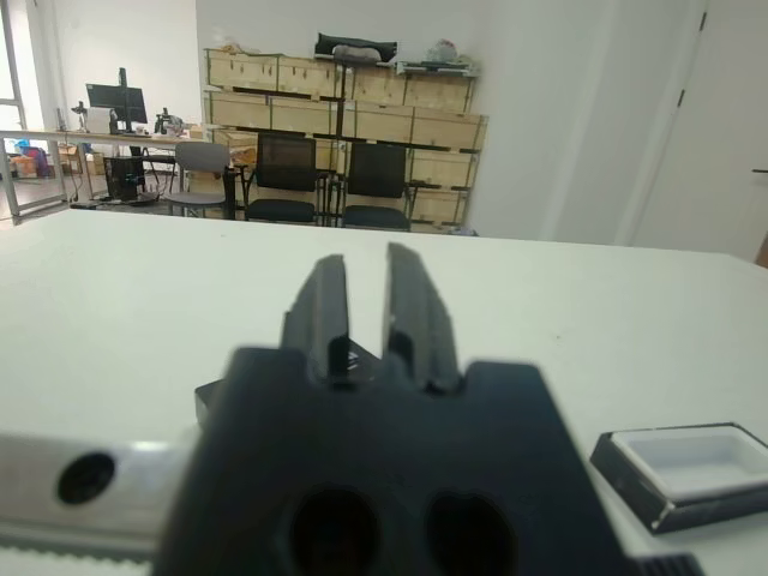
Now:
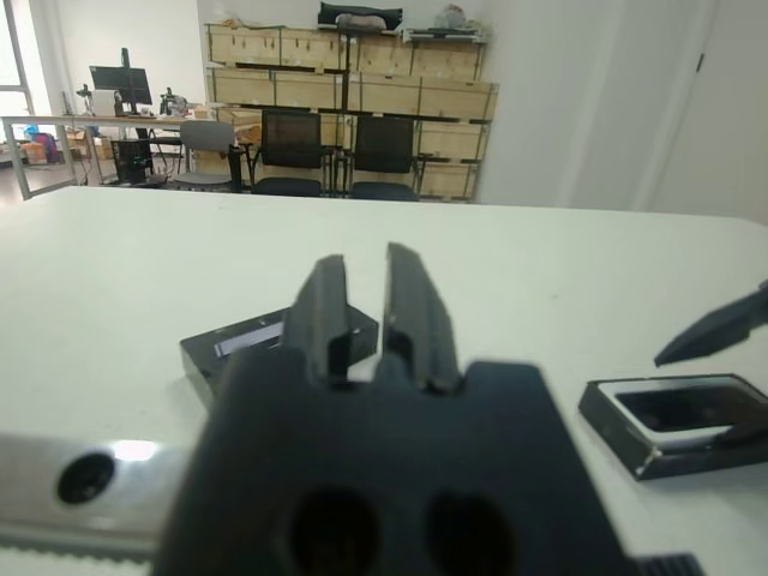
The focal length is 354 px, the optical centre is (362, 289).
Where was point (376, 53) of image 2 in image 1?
[370, 83]
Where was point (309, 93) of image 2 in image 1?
[304, 118]
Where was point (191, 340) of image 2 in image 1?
[200, 384]
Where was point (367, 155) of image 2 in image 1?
[360, 180]
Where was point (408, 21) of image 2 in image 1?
[402, 53]
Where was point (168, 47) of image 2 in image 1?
[166, 69]
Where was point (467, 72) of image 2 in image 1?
[457, 104]
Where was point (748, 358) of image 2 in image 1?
[748, 403]
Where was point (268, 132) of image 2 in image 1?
[263, 155]
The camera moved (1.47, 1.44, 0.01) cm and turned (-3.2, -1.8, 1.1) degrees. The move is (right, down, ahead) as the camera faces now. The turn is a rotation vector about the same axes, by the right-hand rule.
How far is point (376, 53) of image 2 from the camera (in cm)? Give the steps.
Match in image 1: (370, 83)
Lens distortion: small
Without the rotation = (370, 83) rotated by (3.2, 1.8, -1.1) degrees = (377, 55)
Disparity in y = 55 - 53 = 2 px, too small to triangulate
Estimated depth ~ 230.8 cm
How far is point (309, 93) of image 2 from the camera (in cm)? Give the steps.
Match in image 1: (304, 118)
Lens distortion: small
Without the rotation = (304, 118) rotated by (3.2, 1.8, -1.1) degrees = (310, 95)
Disparity in y = 95 - 93 = 2 px, too small to triangulate
Estimated depth ~ 238.5 cm
